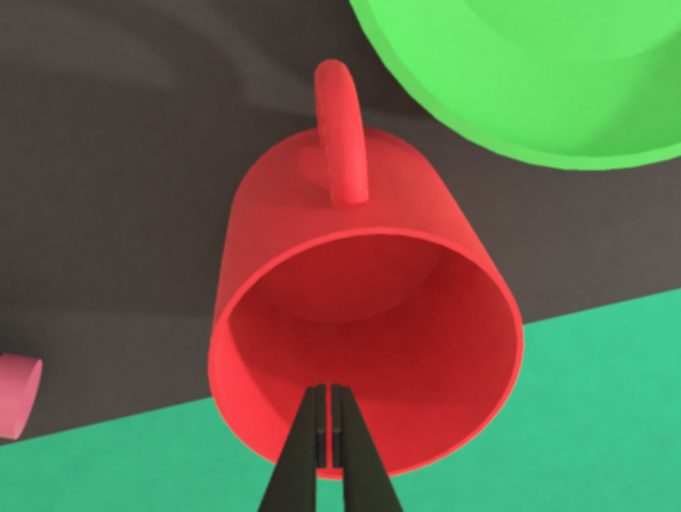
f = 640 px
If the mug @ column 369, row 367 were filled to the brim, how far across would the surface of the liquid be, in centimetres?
8.5 cm
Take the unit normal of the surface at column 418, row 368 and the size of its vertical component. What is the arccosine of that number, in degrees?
89°
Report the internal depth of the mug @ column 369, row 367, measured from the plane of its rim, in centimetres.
7.9 cm
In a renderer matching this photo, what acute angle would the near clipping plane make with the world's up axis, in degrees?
59°
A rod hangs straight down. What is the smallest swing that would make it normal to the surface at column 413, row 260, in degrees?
0°
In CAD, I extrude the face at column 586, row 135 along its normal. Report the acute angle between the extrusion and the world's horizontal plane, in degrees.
47°
